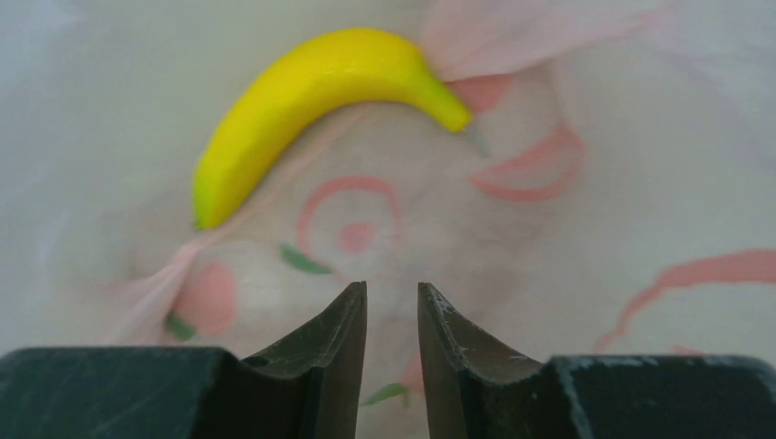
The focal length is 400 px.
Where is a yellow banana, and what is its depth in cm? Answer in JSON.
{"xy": [357, 64], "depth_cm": 18.7}
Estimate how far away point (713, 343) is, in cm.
16.8
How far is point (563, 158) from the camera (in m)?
0.19
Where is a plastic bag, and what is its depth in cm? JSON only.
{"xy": [591, 238], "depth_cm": 18.5}
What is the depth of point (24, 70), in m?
0.32
